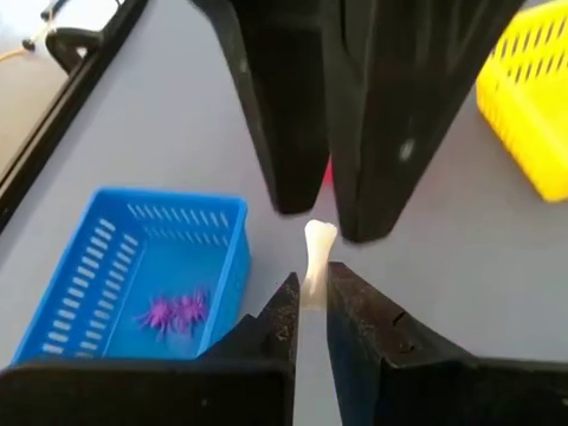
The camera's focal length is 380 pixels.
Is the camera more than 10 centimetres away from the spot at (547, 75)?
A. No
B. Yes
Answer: B
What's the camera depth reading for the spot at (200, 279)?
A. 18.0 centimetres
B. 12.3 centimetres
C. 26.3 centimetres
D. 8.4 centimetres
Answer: C
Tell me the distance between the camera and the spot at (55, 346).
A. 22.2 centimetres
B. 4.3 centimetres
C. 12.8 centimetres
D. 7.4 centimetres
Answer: A
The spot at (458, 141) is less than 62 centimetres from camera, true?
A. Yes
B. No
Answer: A
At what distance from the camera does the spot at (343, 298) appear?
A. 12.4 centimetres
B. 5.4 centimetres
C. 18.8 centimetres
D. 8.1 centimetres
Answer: D
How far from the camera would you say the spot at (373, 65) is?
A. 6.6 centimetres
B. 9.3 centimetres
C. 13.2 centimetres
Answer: A
